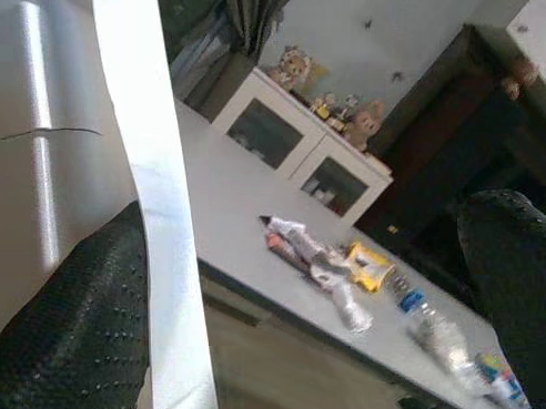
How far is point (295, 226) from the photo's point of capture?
2.406ft

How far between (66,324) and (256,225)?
0.649 metres

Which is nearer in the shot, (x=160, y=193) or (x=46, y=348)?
(x=46, y=348)

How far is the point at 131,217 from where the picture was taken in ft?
0.277

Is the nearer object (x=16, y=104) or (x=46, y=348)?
(x=46, y=348)

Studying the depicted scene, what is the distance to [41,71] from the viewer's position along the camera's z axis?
10.6cm

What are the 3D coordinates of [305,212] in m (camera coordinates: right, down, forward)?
(0.074, 0.016, 1.006)

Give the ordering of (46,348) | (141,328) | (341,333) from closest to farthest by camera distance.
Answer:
(46,348) < (141,328) < (341,333)

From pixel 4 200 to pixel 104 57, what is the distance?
3.7cm

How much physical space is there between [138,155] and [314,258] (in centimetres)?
62.1

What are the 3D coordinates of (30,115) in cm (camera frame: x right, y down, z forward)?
(-5.5, -2.0, 10.2)

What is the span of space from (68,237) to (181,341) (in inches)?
1.26

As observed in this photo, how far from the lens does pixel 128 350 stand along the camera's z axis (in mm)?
75

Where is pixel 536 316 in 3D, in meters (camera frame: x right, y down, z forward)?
(0.045, 0.019, 0.076)

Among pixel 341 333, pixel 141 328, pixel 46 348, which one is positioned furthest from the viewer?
pixel 341 333

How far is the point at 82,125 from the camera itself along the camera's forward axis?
0.105m

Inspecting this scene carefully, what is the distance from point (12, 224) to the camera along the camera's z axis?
95mm

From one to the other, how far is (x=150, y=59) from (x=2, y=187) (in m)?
0.045

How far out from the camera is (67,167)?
100mm

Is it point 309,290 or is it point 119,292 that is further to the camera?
point 309,290

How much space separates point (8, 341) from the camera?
60 mm

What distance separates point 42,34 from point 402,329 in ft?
2.575

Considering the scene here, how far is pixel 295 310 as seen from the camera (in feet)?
1.831
